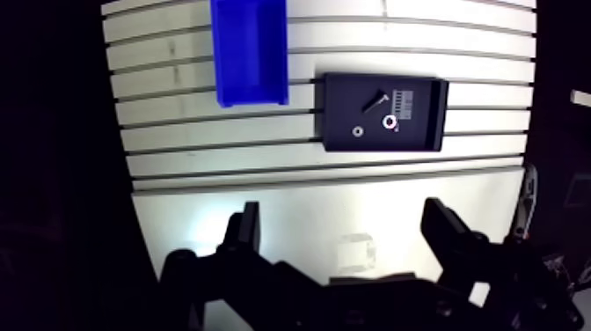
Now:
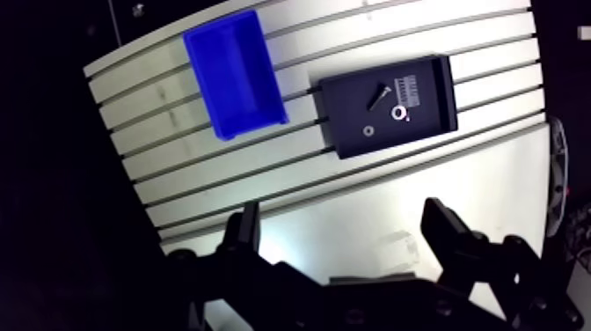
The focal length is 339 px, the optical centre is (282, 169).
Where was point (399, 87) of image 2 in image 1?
[396, 98]
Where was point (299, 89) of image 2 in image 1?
[303, 77]
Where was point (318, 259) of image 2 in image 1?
[281, 242]
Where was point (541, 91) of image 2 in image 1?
[524, 136]
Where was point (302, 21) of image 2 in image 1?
[324, 14]
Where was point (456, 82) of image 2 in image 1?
[449, 107]
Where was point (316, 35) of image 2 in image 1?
[332, 31]
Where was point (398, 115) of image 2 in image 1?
[389, 124]
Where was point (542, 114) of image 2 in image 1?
[520, 158]
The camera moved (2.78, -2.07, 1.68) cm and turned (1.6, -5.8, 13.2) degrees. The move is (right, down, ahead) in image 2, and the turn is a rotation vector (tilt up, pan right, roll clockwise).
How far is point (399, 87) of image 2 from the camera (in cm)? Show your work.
In image 1: (396, 98)
Lens distortion: too large to triangulate
Depth ≈ 49.9 cm
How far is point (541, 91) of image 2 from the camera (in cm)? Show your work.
In image 1: (524, 136)
Lens distortion: too large to triangulate
Depth ≈ 49.8 cm
